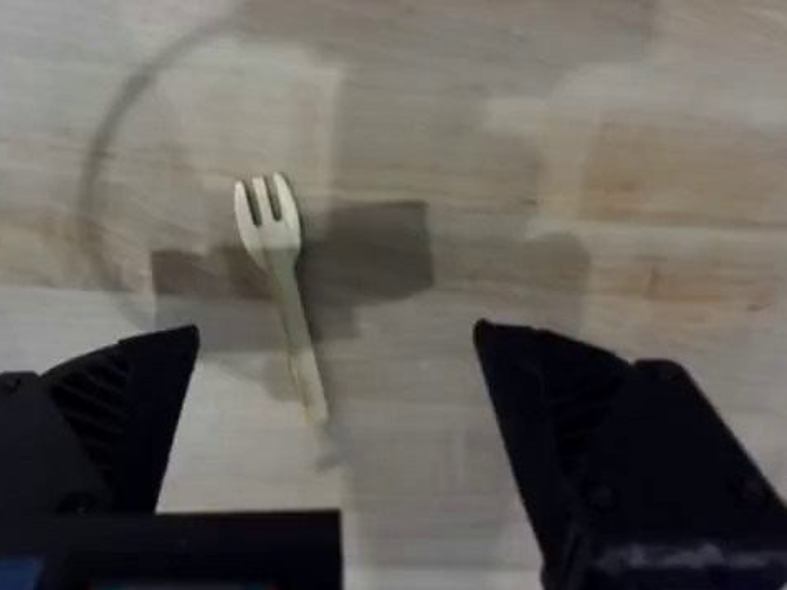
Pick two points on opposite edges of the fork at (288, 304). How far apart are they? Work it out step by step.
Physical size ≈ 11.4 cm
Edge pixels: (257, 178), (318, 423)
Size in the image = sqrt((318 - 257)^2 + (423 - 178)^2) = 252 px
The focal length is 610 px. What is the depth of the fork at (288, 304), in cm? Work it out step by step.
Depth = focal length * physical size / size in the image = 610 * 11.4 / 252 = 27.6 cm
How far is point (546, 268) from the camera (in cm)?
27.2
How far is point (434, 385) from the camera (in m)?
0.282
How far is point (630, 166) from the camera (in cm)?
26.2
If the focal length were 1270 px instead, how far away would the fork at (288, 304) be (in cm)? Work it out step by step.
Depth = focal length * physical size / size in the image = 1270 * 11.4 / 252 = 57.5 cm
